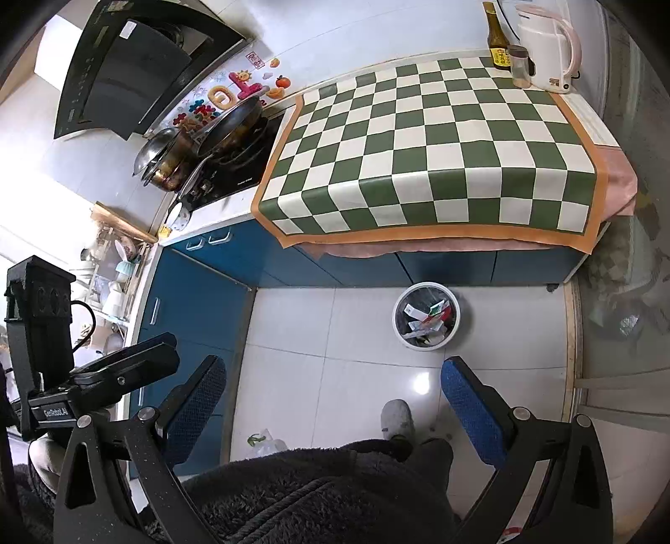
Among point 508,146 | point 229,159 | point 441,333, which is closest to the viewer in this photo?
point 508,146

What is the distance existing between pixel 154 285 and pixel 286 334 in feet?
2.60

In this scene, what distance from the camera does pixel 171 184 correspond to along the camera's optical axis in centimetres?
91.1

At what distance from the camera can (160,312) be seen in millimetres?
1045

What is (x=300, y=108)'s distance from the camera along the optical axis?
0.81 m

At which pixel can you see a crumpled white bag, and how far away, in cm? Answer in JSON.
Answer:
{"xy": [264, 444], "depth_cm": 125.5}

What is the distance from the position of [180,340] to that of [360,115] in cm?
128.6

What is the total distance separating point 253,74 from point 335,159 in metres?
0.61

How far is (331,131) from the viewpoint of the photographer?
652 millimetres

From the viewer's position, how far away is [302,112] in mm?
786

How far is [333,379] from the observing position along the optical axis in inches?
48.86

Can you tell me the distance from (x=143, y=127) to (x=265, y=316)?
133.8cm

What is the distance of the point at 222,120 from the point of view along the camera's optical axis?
0.82m

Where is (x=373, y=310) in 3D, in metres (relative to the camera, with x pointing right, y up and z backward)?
(0.192, -0.132, -1.272)

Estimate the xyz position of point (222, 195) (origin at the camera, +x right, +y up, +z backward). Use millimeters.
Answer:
(-397, 314, -816)

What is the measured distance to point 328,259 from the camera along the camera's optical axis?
3.201ft

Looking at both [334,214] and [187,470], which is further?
[187,470]
